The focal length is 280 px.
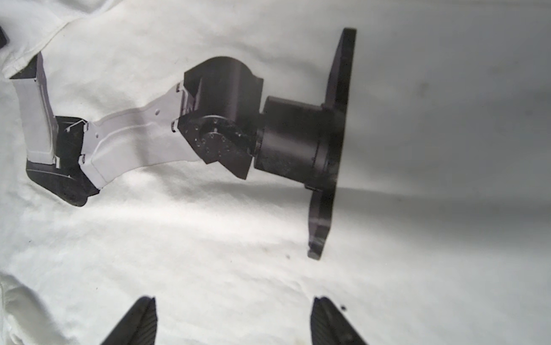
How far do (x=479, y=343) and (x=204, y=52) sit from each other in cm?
18.9

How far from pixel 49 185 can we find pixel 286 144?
0.191 m

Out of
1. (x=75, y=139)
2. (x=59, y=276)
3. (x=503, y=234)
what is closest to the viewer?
(x=503, y=234)

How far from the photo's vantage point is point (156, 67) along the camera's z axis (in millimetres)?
168

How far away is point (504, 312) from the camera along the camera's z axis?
0.143 meters

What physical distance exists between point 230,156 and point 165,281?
9.2 centimetres

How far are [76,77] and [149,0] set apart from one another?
78 mm

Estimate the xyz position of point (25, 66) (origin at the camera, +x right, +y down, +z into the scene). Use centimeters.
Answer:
(-20.2, -8.0, 19.8)

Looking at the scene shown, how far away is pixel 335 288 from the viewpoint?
15.9 cm

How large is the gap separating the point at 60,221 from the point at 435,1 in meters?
0.271

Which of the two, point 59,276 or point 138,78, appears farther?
point 59,276

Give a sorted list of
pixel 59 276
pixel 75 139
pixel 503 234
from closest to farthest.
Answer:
pixel 503 234 < pixel 75 139 < pixel 59 276

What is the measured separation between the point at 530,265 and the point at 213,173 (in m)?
0.149

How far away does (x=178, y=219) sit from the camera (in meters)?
0.174

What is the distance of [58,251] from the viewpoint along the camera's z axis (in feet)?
0.684

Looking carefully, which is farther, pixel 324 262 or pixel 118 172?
pixel 118 172

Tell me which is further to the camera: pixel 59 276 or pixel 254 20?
pixel 59 276

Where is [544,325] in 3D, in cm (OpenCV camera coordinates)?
(10.9, 5.8, 14.0)

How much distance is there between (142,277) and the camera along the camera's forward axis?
19.0 centimetres

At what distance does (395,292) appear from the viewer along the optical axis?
152 millimetres

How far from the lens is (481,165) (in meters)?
0.137

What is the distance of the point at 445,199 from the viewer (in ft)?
0.464

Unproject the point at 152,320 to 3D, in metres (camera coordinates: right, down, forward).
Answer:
(-0.040, 0.044, 0.089)
